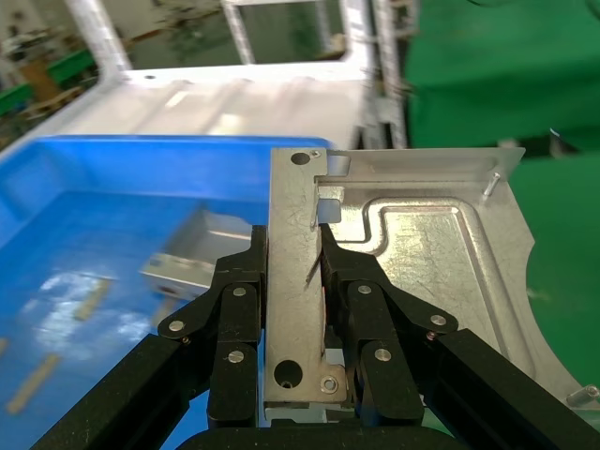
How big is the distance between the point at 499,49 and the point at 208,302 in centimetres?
132.6

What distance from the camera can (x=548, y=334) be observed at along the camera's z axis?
51.3 cm

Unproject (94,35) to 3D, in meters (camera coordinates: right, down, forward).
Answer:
(-0.436, -0.403, 0.827)

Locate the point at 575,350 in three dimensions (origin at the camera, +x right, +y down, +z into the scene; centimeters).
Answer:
(31.4, 14.4, 49.2)

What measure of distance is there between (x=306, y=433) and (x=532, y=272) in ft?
1.985

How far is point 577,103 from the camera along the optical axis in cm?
113.1

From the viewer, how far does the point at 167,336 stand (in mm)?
101

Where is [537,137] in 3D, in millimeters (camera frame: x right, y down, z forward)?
(663, -246, 1204)

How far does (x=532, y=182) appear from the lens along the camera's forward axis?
723mm

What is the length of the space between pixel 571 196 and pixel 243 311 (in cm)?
71.8

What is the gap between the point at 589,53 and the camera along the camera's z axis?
105.5 centimetres

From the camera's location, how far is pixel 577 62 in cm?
107.2

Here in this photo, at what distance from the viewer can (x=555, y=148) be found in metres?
1.146

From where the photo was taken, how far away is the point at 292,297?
0.142 metres

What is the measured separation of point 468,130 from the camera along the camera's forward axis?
1.230m

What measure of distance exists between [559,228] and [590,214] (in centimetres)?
5.2

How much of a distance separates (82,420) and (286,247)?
9.2 centimetres

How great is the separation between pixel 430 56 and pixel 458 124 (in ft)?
0.770
